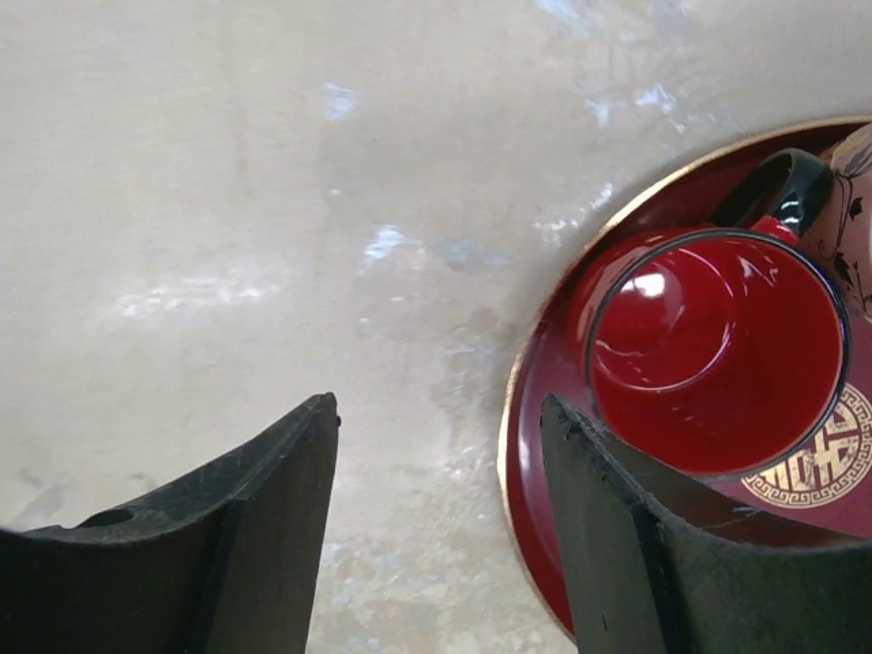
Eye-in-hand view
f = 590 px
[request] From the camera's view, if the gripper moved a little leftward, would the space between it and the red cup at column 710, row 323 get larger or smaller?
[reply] Larger.
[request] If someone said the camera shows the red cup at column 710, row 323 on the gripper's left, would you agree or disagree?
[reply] Disagree.
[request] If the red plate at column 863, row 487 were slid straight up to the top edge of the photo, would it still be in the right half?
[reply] Yes.
